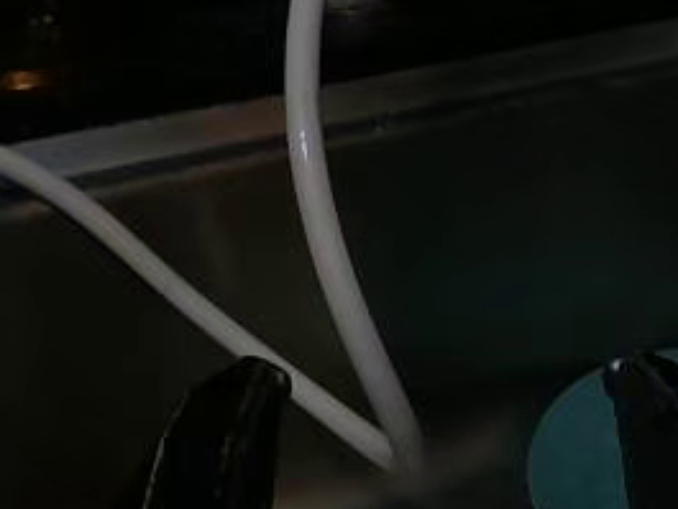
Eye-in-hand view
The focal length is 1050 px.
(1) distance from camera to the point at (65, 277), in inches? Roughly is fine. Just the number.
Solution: 16
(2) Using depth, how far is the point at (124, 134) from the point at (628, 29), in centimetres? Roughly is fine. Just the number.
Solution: 24
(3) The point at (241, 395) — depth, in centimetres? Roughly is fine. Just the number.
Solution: 10
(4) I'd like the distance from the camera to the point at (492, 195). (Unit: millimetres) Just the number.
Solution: 473
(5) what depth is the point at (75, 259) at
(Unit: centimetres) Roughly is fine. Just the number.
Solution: 41
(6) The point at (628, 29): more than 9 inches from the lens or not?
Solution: Yes
